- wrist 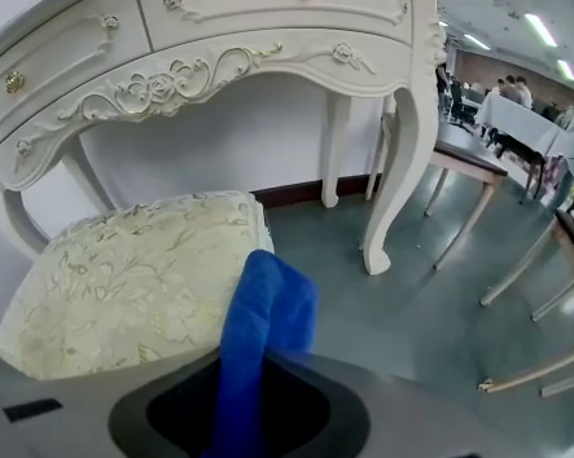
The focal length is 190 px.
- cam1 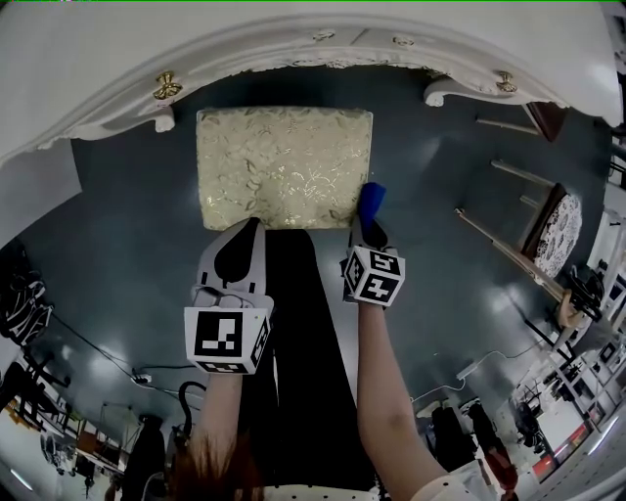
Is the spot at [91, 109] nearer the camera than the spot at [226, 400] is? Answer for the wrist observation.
no

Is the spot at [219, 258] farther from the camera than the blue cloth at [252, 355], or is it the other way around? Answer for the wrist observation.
the spot at [219, 258]

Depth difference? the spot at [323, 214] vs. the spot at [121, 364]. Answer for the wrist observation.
~81.3cm

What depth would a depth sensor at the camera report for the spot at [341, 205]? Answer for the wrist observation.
~93.7cm

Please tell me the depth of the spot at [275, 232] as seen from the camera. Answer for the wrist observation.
~80.6cm

